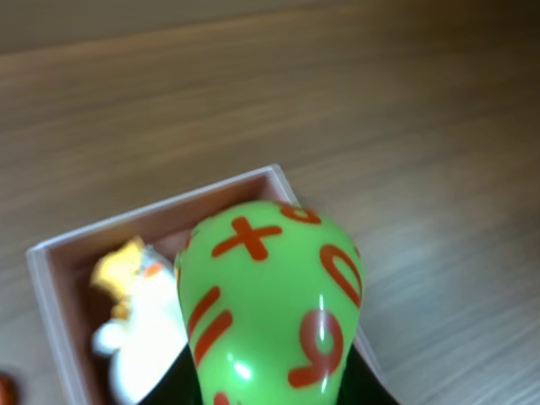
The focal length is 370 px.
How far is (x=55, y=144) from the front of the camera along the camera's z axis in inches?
14.66

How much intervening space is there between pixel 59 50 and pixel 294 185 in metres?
0.308

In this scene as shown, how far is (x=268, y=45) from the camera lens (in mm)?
487

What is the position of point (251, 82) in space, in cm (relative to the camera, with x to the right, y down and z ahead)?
(-2.3, -15.0, 45.7)

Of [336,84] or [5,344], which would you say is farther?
[336,84]

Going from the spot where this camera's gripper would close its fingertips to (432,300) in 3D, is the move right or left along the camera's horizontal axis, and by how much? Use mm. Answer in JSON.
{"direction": "right", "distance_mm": 180}

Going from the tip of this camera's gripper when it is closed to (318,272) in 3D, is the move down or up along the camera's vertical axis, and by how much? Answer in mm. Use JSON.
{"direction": "up", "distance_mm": 21}

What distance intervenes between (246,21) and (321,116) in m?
0.170

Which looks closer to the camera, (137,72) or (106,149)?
(106,149)

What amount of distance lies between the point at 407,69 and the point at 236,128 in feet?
0.930

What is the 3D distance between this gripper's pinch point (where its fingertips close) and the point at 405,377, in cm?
33.1

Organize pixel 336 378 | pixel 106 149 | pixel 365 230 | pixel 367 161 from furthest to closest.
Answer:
pixel 367 161 → pixel 365 230 → pixel 106 149 → pixel 336 378

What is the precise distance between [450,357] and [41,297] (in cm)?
40.4

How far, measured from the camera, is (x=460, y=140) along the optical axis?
50.2 cm

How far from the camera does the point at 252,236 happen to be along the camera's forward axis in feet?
0.241

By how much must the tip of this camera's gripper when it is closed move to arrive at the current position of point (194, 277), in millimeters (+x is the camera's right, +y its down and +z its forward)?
(-15, -19, -23)

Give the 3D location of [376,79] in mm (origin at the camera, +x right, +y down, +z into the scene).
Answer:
(149, -172, 508)

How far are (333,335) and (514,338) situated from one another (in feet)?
1.480

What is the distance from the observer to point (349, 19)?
1.781ft

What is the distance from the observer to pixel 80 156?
1.225 ft

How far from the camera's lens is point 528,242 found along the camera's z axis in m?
0.462

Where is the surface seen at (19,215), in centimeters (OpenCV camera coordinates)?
(-23.3, 1.2, 34.0)

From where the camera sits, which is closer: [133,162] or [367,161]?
[133,162]

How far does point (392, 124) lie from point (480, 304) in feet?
0.804

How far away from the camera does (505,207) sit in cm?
47.5

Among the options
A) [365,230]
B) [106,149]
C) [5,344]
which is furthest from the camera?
[365,230]

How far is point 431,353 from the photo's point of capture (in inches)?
14.85
